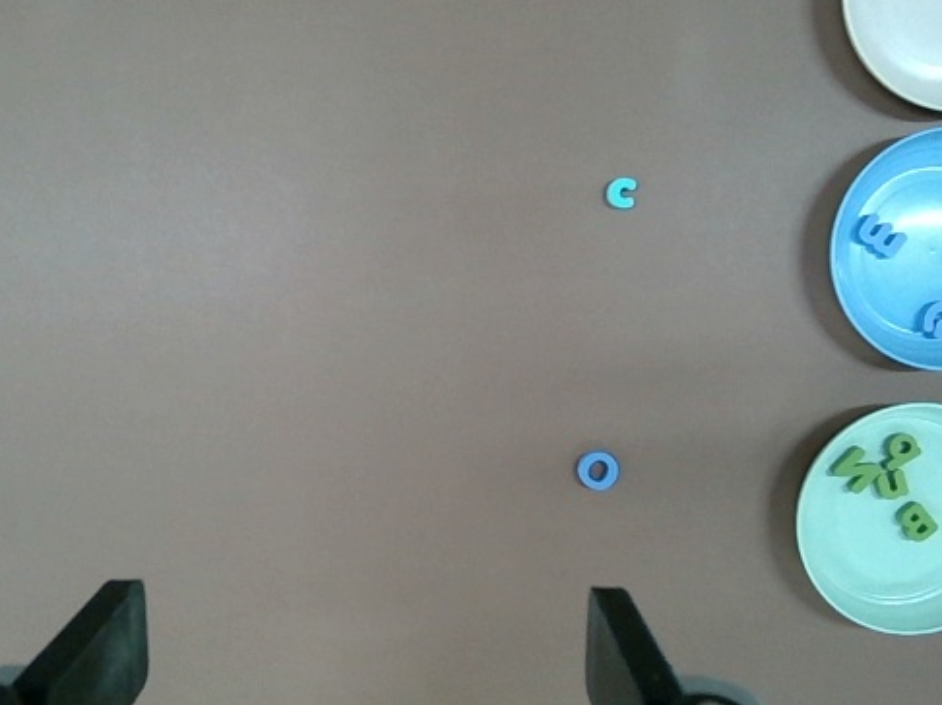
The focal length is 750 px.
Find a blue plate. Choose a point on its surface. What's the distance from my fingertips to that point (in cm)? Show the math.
Where the fingertips would meet: at (367, 623), depth: about 16.4 cm
Blue plate: at (927, 235), depth: about 62.3 cm
Forward = object depth - fingertip depth = 62.3 - 16.4 = 45.9 cm
Right of the fingertips: about 43.9 cm
Down from the fingertips: about -15.0 cm
Straight-line distance = sqrt(forward^2 + right^2 + down^2) = sqrt(45.9^2 + 43.9^2 + (-15.0)^2) = 65.3 cm
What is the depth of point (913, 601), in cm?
64.5
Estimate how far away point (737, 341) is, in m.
0.637
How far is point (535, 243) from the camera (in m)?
0.631
